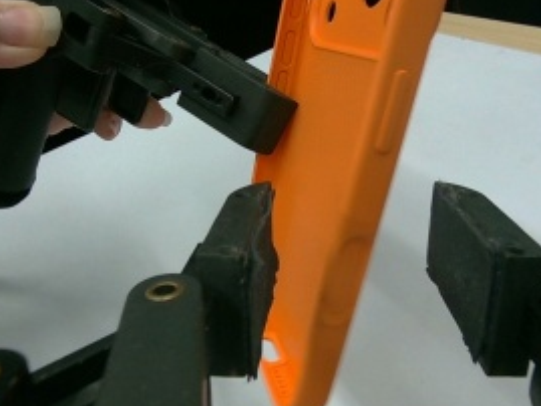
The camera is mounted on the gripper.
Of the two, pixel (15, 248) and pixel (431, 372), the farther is pixel (15, 248).
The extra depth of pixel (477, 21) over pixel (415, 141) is 18.4 centimetres.
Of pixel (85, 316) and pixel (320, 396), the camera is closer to pixel (320, 396).
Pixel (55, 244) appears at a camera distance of 36.0 centimetres.
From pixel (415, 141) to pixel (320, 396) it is 24.8 centimetres.
